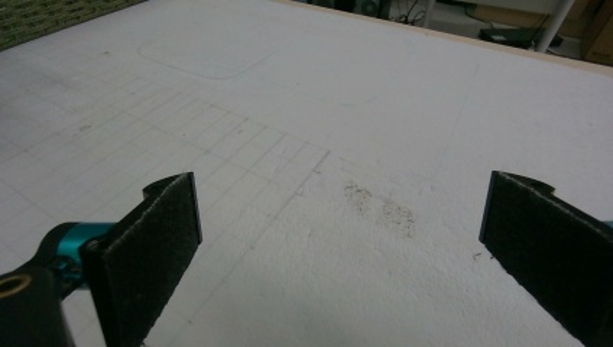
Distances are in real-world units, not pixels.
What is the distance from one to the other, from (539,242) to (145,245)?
0.296 ft

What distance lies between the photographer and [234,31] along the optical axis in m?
0.395

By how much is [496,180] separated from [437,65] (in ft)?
0.931

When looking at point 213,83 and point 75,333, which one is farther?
point 213,83

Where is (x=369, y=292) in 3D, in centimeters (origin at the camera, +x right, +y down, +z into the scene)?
(3.2, 6.1, 15.9)

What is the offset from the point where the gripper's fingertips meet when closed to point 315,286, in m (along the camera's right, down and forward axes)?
(-0.004, 0.052, 0.049)

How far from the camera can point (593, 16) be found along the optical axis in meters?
1.812

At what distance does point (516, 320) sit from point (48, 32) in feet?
1.752

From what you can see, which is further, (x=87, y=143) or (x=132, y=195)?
(x=87, y=143)

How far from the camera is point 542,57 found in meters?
0.354

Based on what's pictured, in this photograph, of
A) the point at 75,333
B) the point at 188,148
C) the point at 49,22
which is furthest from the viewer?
the point at 49,22

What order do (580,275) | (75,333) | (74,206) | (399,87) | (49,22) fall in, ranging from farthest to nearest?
(49,22), (399,87), (74,206), (75,333), (580,275)

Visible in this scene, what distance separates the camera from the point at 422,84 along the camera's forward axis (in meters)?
0.305

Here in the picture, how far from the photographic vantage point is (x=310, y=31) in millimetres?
396

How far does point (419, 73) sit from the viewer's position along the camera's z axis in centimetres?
32.2

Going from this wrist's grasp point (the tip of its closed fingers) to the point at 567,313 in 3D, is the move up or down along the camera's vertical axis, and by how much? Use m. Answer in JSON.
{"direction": "down", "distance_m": 0.024}

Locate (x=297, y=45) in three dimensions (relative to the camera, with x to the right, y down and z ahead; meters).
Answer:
(-0.011, -0.149, 0.366)

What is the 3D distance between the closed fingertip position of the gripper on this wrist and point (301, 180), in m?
0.102

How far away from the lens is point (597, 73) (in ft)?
1.071

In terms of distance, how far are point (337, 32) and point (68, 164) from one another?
1.049 feet

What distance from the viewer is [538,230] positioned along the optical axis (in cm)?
7.5

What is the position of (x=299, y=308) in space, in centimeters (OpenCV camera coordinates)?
(-0.3, 6.6, 15.4)

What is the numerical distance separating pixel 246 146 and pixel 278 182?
45 millimetres

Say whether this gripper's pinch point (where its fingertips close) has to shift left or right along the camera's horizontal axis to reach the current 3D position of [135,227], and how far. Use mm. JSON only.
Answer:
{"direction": "left", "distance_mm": 43}

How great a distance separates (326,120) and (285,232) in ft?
0.373

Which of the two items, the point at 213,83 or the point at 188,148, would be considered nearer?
the point at 188,148

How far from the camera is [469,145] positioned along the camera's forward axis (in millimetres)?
242
